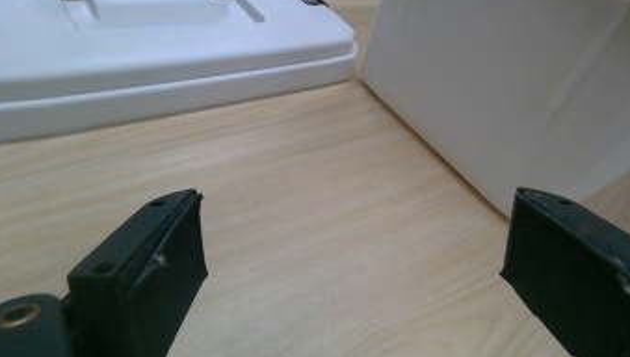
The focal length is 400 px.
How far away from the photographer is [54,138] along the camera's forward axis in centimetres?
20.4

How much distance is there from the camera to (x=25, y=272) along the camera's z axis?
156 millimetres

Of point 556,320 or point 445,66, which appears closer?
point 556,320

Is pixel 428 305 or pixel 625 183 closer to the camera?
pixel 428 305

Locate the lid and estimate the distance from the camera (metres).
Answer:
[127, 47], 0.219 metres

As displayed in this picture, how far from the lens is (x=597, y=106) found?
0.595 feet

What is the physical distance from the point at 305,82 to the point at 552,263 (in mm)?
221

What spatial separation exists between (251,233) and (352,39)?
0.544 feet

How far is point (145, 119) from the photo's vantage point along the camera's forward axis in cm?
22.8

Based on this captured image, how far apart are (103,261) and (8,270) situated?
0.123 meters

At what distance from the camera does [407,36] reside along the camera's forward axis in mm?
254

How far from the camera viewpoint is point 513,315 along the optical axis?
7.69 inches

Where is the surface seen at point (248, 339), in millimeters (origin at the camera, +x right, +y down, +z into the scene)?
(-27, 64, 158)

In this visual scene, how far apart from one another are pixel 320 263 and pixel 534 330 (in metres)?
0.108

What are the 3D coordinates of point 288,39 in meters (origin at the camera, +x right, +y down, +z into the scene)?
(-0.017, -0.090, 0.263)

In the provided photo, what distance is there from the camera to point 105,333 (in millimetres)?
65

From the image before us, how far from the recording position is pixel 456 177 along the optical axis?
25.9 cm

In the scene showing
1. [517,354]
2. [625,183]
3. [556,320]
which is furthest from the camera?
[625,183]
